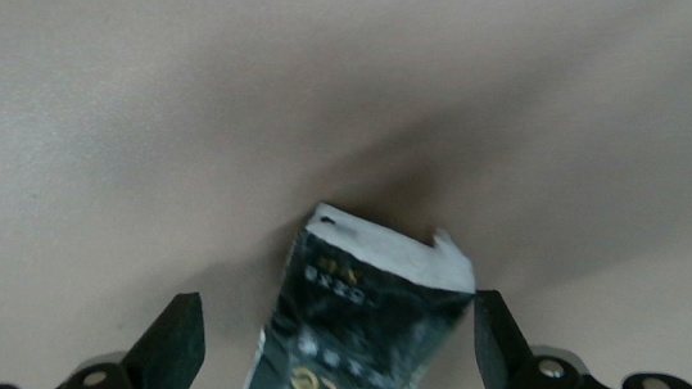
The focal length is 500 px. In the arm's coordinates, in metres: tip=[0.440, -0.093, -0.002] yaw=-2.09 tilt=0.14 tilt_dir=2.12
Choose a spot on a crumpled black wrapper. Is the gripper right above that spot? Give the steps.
Crumpled black wrapper: pixel (362, 329)
Going straight down, the gripper lands at: (338, 304)
Gap right in the picture: about 0.010 m
Gap up in the picture: about 0.005 m (measured parallel to the ground, though from here the point appears below the landing spot)
Picture right, in the arm's axes = (cos(yaw), sin(yaw)) = (cos(-2.09), sin(-2.09)) = (-0.496, -0.868)
Picture up, in the arm's axes = (-sin(yaw), cos(yaw)) = (0.868, -0.496)
Move = gap right * picture right + gap up * picture up = 0.010 * (-0.496, -0.868) + 0.005 * (0.868, -0.496) = (-0.001, -0.011) m
Target = tip + move = (0.440, -0.093) + (-0.001, -0.011) = (0.439, -0.104) m
Length of the move = sqrt((-0.001)^2 + (-0.011)^2) = 0.011 m
Lined up (within 0.02 m)? 0.011 < 0.02, so yes
